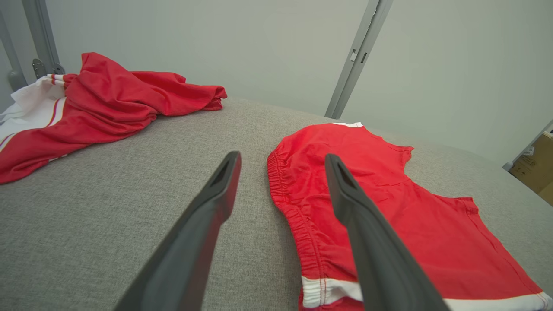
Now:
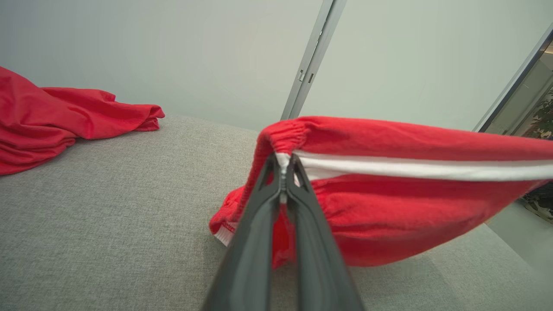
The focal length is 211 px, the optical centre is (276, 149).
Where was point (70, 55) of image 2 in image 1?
[142, 46]
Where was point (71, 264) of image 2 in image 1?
[163, 215]
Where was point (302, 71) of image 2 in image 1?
[355, 50]
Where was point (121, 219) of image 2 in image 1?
[199, 182]
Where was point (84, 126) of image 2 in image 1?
[163, 104]
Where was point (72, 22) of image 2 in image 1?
[143, 16]
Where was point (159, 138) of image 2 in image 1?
[223, 116]
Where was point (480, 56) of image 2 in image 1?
out of view
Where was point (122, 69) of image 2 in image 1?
[185, 57]
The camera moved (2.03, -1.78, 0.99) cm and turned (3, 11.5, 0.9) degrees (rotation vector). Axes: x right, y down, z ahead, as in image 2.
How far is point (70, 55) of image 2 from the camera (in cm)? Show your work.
Match in image 1: (142, 46)
Lens distortion: too large to triangulate
Depth ≈ 46.9 cm
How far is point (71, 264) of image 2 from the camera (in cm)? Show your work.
Match in image 1: (163, 215)
Lens distortion: too large to triangulate
Depth ≈ 15.5 cm
